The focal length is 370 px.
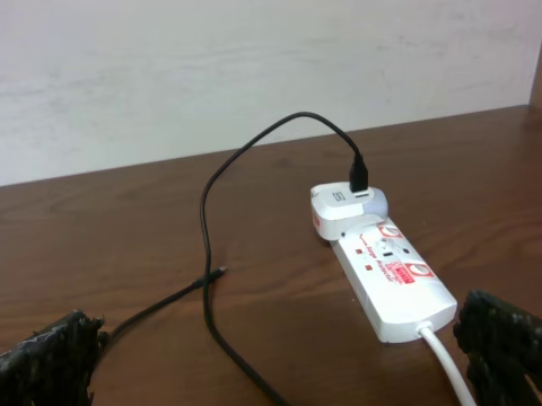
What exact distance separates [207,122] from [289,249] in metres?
0.292

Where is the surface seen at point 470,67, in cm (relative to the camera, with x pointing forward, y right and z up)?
(59.0, 32.0, 21.8)

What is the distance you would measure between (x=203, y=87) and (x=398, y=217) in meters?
0.337

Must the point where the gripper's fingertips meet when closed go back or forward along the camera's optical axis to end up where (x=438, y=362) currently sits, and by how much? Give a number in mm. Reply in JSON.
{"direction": "forward", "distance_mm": 159}

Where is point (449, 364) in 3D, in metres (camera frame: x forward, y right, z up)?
(0.239, 0.116, -0.105)

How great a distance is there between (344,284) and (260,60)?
0.364 meters

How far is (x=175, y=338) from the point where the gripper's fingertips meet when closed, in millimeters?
225

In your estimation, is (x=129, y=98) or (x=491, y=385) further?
(x=129, y=98)

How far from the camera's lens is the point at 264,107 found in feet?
1.892

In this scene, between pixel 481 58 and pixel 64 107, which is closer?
pixel 64 107

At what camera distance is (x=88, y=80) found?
0.519 meters

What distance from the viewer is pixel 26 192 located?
1.789ft

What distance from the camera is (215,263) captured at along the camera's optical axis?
14.49 inches

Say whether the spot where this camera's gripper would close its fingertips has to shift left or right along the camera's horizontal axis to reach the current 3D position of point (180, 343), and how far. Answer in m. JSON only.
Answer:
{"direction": "left", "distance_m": 0.070}

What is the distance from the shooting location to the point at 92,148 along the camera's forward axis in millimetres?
571

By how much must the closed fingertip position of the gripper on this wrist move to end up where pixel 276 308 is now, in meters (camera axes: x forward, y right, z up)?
(0.216, 0.007, -0.055)

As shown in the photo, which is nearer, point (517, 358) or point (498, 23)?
point (517, 358)

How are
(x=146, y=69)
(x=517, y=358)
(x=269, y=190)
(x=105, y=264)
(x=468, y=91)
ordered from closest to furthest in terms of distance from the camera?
(x=517, y=358) < (x=105, y=264) < (x=269, y=190) < (x=146, y=69) < (x=468, y=91)

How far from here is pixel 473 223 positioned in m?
0.384

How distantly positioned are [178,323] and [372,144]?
400mm

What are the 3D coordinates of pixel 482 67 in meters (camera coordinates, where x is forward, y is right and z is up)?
(0.593, 0.341, 0.220)

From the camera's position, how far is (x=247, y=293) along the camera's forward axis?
0.328m

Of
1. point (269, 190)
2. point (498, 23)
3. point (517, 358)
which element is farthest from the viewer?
point (498, 23)

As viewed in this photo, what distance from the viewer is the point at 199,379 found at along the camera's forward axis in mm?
262

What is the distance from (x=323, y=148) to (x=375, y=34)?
18.3 cm

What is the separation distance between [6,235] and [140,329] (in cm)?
27.4

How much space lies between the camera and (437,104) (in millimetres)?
615
